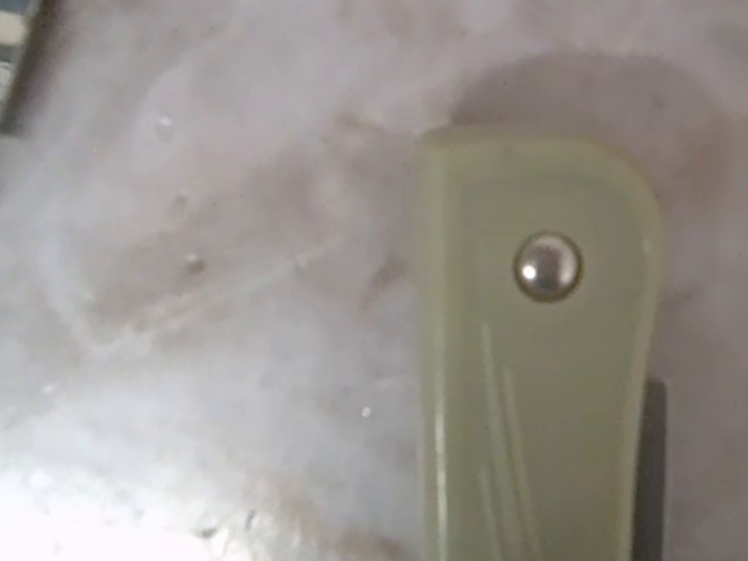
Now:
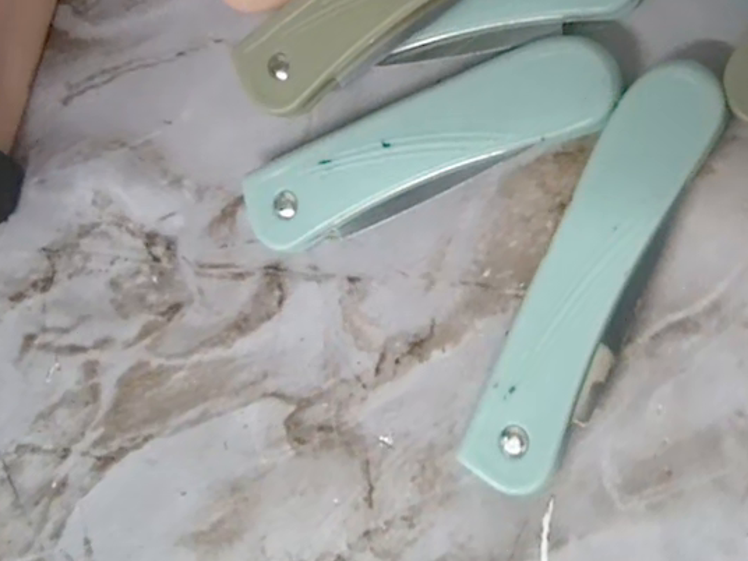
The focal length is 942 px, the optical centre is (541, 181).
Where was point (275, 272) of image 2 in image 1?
out of view
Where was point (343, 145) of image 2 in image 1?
out of view
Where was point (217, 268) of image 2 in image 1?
out of view
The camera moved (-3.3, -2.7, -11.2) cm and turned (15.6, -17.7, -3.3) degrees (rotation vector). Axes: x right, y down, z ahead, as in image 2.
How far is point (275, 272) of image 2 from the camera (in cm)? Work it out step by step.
Same point in image 1: out of view, so can't triangulate
Depth by eye ≈ 23.8 cm
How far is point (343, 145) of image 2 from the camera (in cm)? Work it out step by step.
Same point in image 1: out of view, so can't triangulate
Depth by eye ≈ 22.4 cm
